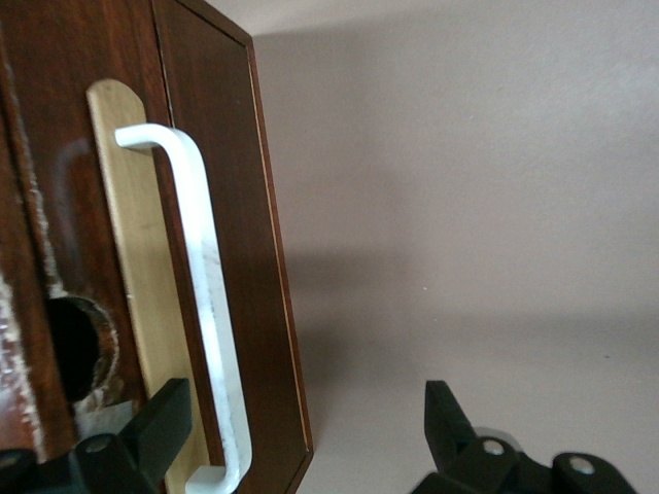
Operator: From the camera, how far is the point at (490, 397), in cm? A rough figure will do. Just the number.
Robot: 29
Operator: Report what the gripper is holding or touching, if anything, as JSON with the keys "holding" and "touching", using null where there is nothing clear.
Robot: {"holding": null, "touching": null}
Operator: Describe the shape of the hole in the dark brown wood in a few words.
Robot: Round
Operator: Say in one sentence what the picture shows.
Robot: A dark brown wooden door with a white pull handle on a pale tan backing strip stands beside a plain light wall, with two black gripper fingers at the bottom of the view.
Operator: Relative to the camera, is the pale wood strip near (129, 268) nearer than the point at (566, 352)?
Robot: yep
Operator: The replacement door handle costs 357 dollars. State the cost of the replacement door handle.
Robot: 357 dollars
